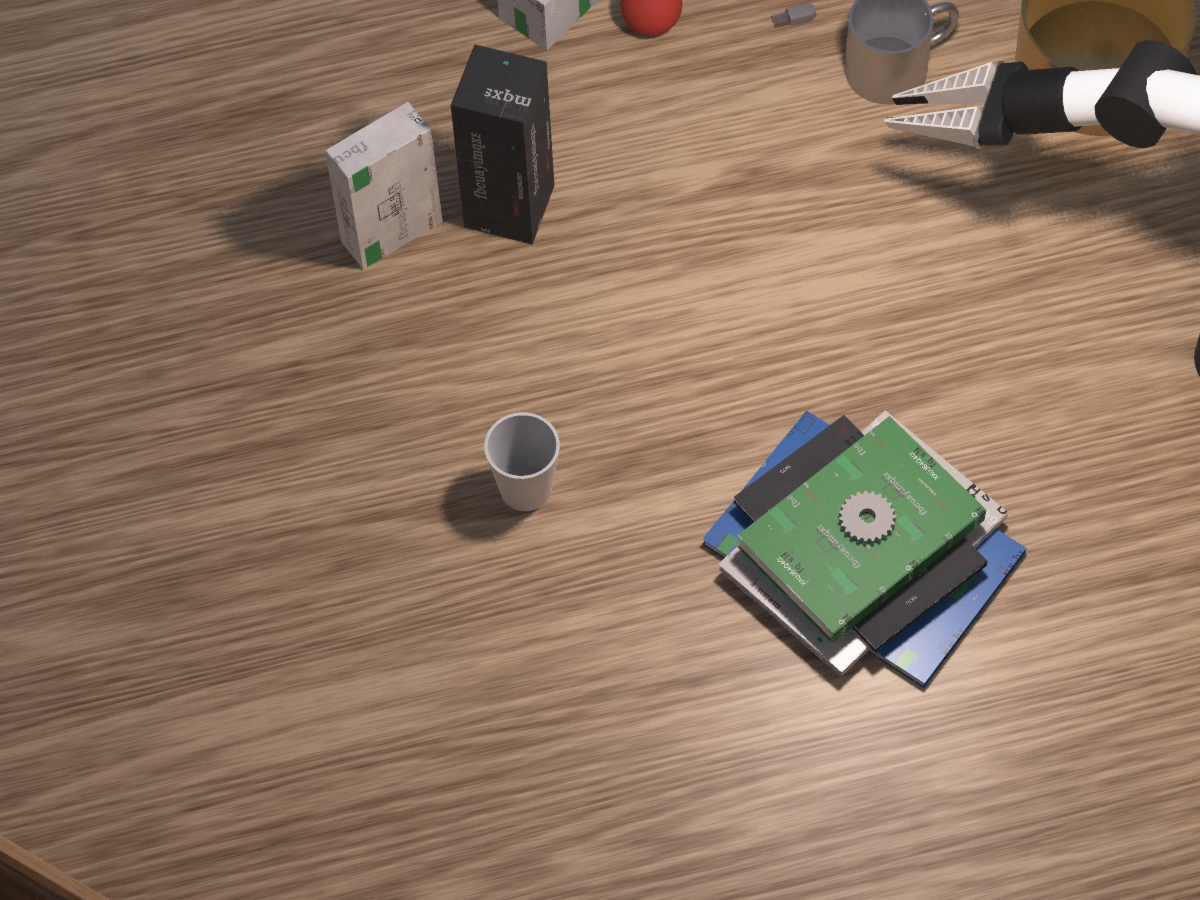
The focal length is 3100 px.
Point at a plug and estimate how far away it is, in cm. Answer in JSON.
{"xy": [795, 15], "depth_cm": 313.3}
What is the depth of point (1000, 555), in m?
2.845
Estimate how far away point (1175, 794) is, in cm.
274.3
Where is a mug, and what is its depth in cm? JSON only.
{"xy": [892, 45], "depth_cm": 312.5}
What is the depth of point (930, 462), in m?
2.843
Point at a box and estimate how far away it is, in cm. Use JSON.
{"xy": [384, 185], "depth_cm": 292.4}
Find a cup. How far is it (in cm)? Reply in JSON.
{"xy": [523, 459], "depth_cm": 289.8}
